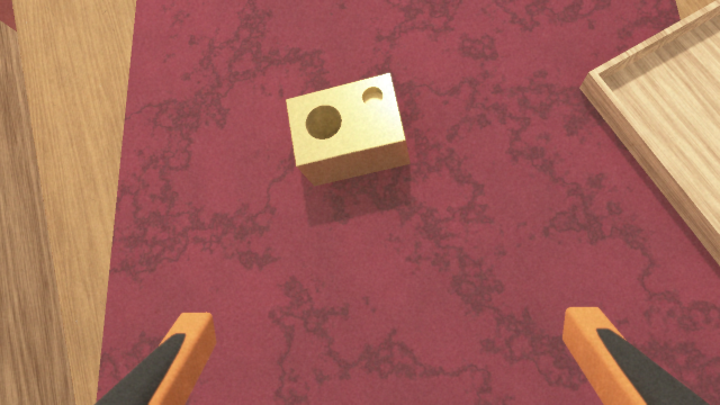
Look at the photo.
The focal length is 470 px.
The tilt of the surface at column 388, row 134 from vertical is 90 deg.
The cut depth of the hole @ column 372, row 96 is 8 mm.
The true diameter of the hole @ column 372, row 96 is 14 mm.
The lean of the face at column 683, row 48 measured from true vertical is 90 deg.
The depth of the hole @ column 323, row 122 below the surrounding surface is 44 mm.
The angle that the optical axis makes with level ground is 73 deg.
